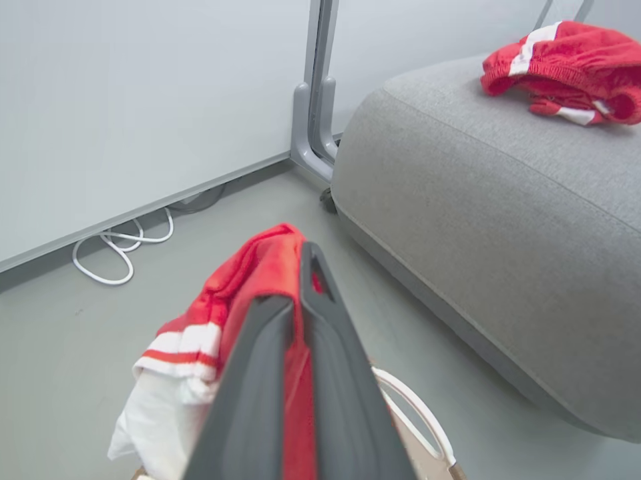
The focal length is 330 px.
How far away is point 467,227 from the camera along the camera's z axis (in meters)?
0.42

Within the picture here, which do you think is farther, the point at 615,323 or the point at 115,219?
the point at 115,219

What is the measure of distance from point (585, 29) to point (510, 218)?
0.27m

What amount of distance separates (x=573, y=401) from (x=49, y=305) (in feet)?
2.62

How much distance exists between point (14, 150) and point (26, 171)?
1.45 inches

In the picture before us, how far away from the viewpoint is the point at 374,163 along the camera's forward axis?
19.99 inches

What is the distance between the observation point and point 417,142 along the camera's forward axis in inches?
17.55

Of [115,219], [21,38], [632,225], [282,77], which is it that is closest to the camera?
[632,225]

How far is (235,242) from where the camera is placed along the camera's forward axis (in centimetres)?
69.2

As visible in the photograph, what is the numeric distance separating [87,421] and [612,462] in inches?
29.70

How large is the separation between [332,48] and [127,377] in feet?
2.45

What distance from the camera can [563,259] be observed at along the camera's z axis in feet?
1.15

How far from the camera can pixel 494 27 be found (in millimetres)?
1074

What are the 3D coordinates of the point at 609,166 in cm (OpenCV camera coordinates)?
(30.8, -7.9, 34.8)

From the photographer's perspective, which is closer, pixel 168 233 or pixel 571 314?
pixel 571 314

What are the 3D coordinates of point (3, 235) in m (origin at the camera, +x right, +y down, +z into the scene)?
(-0.505, -0.006, 0.483)

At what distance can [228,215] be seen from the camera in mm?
750

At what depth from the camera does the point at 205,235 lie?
27.52 inches

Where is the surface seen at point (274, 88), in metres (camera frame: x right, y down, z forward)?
(-0.094, -0.317, 0.665)

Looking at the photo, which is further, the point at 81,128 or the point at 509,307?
the point at 81,128

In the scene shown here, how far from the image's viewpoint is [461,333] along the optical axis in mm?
523

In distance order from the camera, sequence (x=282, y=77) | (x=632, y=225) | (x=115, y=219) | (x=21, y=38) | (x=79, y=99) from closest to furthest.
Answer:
1. (x=632, y=225)
2. (x=21, y=38)
3. (x=79, y=99)
4. (x=115, y=219)
5. (x=282, y=77)

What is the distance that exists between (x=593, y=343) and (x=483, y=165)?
225 mm
